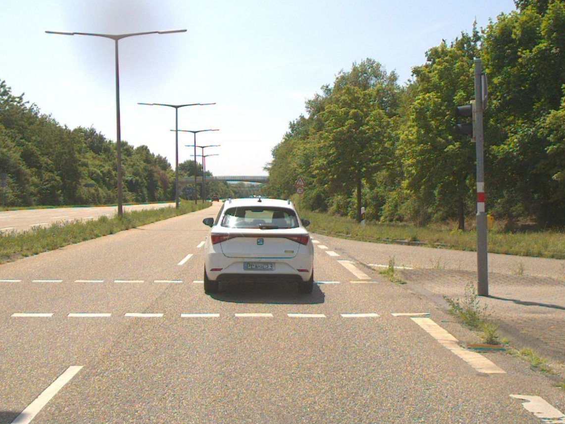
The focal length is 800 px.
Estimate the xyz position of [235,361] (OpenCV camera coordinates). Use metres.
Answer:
(-0.43, 1.30, 7.39)

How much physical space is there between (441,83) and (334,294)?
2352 cm

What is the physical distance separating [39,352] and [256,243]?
4.37 meters

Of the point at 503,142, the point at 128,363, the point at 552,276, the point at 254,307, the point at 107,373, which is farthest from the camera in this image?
the point at 503,142

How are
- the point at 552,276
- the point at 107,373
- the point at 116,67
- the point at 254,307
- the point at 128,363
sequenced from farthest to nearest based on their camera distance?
the point at 116,67 > the point at 552,276 > the point at 254,307 > the point at 128,363 > the point at 107,373

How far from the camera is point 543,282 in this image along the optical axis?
14.1 m

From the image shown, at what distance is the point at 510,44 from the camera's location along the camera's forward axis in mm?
32152

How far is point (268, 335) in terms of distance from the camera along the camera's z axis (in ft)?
28.7

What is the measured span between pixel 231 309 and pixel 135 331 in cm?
196

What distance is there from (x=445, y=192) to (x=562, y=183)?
500 cm

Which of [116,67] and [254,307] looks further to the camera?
[116,67]

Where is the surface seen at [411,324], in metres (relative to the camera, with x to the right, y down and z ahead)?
(1.54, 1.28, 9.65)

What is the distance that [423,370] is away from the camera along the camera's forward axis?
23.7ft

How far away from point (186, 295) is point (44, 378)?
5.50 m

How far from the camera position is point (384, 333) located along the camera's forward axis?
9073mm

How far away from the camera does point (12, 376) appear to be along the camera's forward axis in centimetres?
677

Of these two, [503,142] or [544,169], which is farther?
[503,142]

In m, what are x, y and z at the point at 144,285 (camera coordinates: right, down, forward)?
(-2.33, 1.17, 13.54)

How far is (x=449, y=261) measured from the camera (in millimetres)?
18871

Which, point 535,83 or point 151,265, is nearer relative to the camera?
point 151,265

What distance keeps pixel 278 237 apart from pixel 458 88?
81.8ft

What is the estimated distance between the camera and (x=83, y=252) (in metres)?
20.8

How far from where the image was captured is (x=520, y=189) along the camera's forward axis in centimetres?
3274
